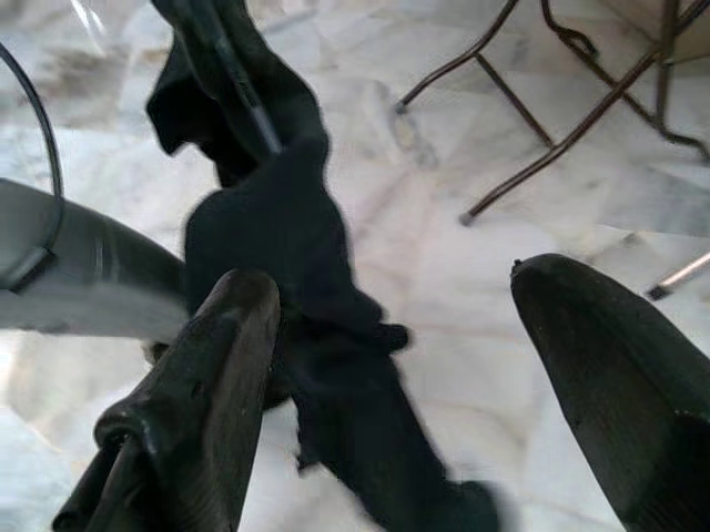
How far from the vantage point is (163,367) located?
0.206ft

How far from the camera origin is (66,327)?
364mm

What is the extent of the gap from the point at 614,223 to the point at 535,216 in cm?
16.9

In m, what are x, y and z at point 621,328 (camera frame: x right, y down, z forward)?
(0.041, 0.010, 0.069)

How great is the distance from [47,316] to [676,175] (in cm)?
123.4

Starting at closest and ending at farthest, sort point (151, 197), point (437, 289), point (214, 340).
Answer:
point (214, 340) → point (437, 289) → point (151, 197)

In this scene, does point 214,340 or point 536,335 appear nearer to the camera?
point 214,340

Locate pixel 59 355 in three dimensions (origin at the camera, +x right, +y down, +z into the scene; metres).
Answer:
(-0.618, 0.187, 0.929)

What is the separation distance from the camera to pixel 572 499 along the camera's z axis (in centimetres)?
71.9

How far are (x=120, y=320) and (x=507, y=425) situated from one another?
2.172ft

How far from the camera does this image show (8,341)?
95.3 cm

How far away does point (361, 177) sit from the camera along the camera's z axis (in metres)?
1.090

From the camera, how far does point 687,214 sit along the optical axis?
98.1 centimetres

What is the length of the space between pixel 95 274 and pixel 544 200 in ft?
3.090

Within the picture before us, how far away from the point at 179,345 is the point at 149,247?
1.185ft

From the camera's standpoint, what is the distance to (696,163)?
1.052 m

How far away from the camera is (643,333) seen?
6.8 cm

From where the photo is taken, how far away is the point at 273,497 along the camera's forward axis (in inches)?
29.29

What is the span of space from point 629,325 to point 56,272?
1.156 ft

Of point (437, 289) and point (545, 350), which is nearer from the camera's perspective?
point (545, 350)

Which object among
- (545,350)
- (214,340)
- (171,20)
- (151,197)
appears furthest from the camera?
(151,197)

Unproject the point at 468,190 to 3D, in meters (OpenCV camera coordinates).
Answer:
(0.267, -0.177, 1.048)

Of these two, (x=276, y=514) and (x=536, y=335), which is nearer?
(x=536, y=335)
